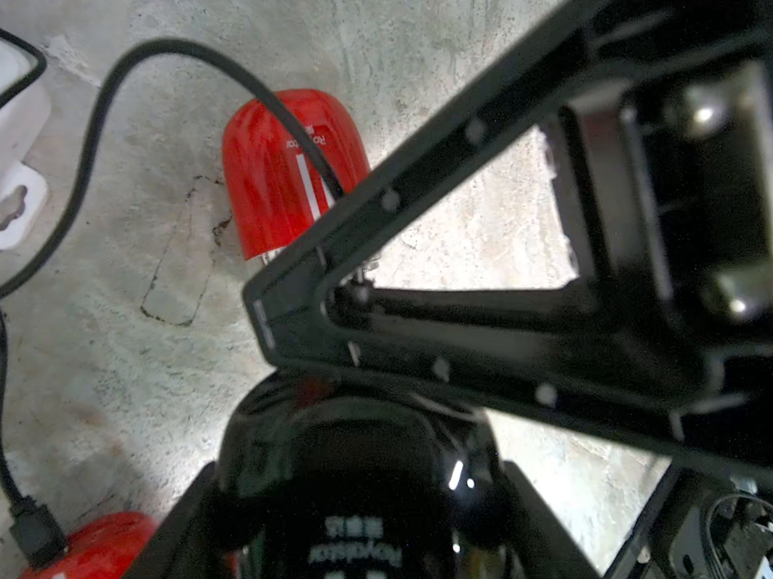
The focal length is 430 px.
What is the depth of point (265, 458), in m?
0.072
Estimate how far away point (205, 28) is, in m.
0.180
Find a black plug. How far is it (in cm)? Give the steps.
Location: (36, 531)
Edge pixels: (19, 503), (53, 560)
Size in pixels = sqrt((53 - 19)^2 + (560 - 503)^2) = 66 px
True size: about 1.8 cm
Distance = focal length * true size / size in pixels = 430 * 1.8 / 66 = 11.7 cm
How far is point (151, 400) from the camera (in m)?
0.154
